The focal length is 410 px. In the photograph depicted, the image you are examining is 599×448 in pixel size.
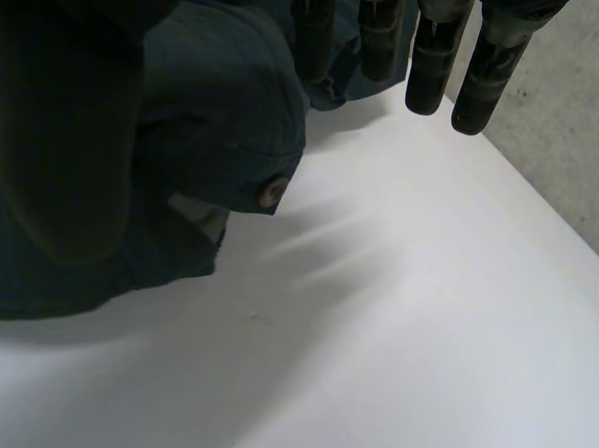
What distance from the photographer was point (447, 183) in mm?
532

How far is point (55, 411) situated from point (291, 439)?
164 mm

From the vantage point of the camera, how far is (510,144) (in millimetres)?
613

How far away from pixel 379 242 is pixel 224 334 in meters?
0.195

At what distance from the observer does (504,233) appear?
1.737 feet

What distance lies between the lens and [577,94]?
0.547 metres

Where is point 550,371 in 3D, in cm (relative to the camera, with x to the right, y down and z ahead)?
(27.3, 16.1, 44.3)

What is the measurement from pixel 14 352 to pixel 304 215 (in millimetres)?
260

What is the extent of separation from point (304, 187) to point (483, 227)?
0.249 metres

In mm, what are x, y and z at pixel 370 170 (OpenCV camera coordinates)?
(84, -63, 485)

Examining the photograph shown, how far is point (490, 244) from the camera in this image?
0.510m

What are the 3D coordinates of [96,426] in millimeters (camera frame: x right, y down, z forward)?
(-133, 133, 266)

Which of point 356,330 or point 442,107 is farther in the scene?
point 442,107

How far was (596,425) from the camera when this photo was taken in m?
0.429

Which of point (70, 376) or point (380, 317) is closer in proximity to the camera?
point (70, 376)

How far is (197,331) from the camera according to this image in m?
0.320

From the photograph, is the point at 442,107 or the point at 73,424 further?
the point at 442,107

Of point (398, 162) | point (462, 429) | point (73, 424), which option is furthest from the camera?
point (398, 162)

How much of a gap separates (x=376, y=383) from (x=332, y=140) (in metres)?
0.270

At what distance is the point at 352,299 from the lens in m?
0.392

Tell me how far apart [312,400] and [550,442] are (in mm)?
253

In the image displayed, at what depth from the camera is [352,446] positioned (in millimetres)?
325

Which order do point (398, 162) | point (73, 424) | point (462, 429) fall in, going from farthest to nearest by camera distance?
point (398, 162) → point (462, 429) → point (73, 424)
